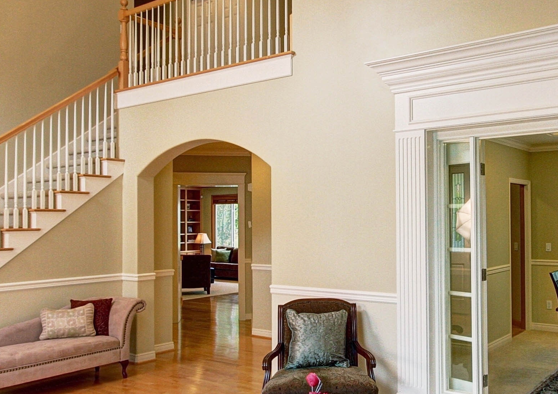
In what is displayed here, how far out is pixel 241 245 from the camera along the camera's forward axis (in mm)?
9243

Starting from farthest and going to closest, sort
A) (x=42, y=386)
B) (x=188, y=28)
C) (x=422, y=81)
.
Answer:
(x=188, y=28), (x=42, y=386), (x=422, y=81)

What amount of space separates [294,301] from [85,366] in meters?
2.34

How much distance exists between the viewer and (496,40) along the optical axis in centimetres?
374

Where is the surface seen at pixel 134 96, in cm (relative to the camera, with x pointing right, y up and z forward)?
(-162, 113, 675)

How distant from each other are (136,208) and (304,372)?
3413 mm

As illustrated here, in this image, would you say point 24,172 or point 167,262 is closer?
point 24,172

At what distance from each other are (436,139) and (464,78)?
0.50 metres

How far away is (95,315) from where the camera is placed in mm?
5941

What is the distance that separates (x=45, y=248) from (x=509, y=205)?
5.52 m

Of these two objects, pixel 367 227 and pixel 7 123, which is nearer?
pixel 367 227

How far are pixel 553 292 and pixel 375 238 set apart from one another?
440 cm

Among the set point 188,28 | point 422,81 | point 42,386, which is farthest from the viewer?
point 188,28

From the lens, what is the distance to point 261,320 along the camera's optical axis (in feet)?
25.6

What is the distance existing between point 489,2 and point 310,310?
8.66 ft

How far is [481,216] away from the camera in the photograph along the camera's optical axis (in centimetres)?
421

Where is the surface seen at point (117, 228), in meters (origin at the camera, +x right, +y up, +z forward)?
(-1.84, -0.38, 6.77)

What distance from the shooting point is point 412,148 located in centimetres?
422

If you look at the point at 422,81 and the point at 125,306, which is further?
the point at 125,306

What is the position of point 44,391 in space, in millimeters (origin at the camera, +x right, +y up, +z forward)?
(-2189, -1844, 5489)

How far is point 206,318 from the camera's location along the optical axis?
9.66 metres

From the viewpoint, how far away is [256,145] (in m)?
5.37

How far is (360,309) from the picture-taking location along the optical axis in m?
4.50
